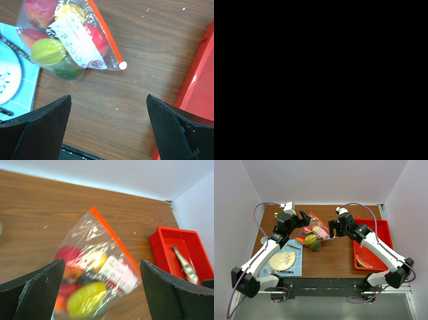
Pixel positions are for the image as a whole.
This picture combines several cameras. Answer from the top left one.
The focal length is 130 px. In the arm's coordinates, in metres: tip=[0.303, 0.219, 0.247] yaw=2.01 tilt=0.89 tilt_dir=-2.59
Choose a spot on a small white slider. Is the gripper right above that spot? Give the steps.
Small white slider: at (122, 66)
Going straight down, the gripper lands at: (120, 89)
Gap right in the picture ≈ 0.010 m
Gap up in the picture ≈ 0.053 m
Picture right, in the arm's axes = (cos(yaw), sin(yaw)) = (cos(2.01), sin(2.01)) = (-0.425, 0.905)
Picture up, in the arm's axes = (-sin(yaw), cos(yaw)) = (-0.905, -0.425)
Move = gap right * picture right + gap up * picture up = 0.010 * (-0.425, 0.905) + 0.053 * (-0.905, -0.425) = (-0.052, -0.013) m
New position = tip + move = (0.303, 0.219) + (-0.052, -0.013) = (0.251, 0.206) m
Length of the move = sqrt((-0.052)^2 + (-0.013)^2) = 0.054 m
Lined up (within 0.02 m)? 0.054 >= 0.02, so no
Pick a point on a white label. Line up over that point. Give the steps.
White label: at (78, 45)
Going straight down, the gripper lands at: (120, 89)
Gap right in the picture ≈ -0.071 m
Gap up in the picture ≈ 0.090 m
Picture right, in the arm's axes = (cos(yaw), sin(yaw)) = (cos(2.01), sin(2.01)) = (-0.425, 0.905)
Picture up, in the arm's axes = (-sin(yaw), cos(yaw)) = (-0.905, -0.425)
Move = gap right * picture right + gap up * picture up = -0.071 * (-0.425, 0.905) + 0.090 * (-0.905, -0.425) = (-0.051, -0.103) m
New position = tip + move = (0.303, 0.219) + (-0.051, -0.103) = (0.252, 0.116) m
Length of the move = sqrt((-0.051)^2 + (-0.103)^2) = 0.115 m
Lined up to begin with (within 0.02 m)? 0.115 >= 0.02, so no
